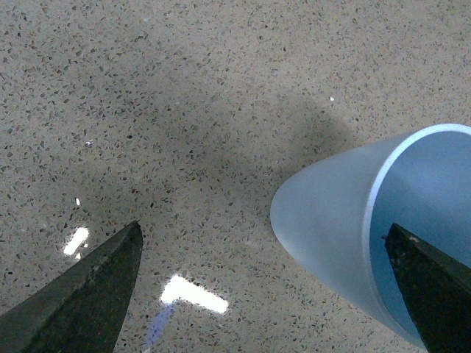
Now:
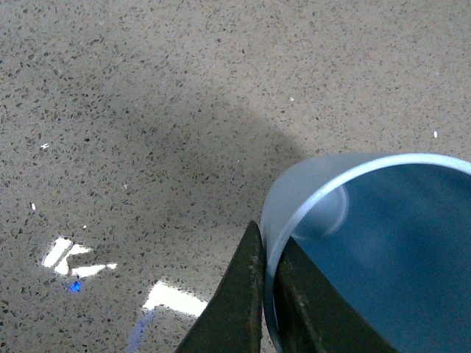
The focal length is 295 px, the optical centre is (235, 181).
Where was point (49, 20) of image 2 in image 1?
[96, 17]
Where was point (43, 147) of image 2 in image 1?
[88, 143]
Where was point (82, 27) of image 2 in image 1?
[127, 24]
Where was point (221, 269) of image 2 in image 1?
[256, 270]
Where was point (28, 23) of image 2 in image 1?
[76, 19]
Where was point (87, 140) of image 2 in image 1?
[130, 137]
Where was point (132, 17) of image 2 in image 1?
[175, 13]
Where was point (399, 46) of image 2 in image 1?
[445, 44]
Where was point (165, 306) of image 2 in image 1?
[201, 305]
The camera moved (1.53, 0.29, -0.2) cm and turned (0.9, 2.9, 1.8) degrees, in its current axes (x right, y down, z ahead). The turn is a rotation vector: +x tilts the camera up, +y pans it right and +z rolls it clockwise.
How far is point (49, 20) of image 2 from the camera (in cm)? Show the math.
In image 1: (96, 17)
Lens distortion: small
Without the rotation = (96, 17) rotated by (-0.9, -2.9, -1.8) degrees = (73, 24)
Disparity in x = 73 − 49 = 24 px
Pixels from centre = 73 − 235 = -162 px
Depth = (focal length × move right − pixels from centre × move ahead) / disparity = (295 × 1.53 − (-162) × (-0.2)) / 24 = (451.35 − 32.4) / 24 = 418.95 / 24 = 17.5 cm
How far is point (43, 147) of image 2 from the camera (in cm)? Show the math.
In image 1: (88, 143)
Lens distortion: small
Without the rotation = (88, 143) rotated by (-0.9, -2.9, -1.8) degrees = (68, 152)
Disparity in x = 68 − 43 = 25 px
Pixels from centre = 68 − 235 = -167 px
Depth = (focal length × move right − pixels from centre × move ahead) / disparity = (295 × 1.53 − (-167) × (-0.2)) / 25 = (451.35 − 33.4) / 25 = 417.95 / 25 = 16.7 cm
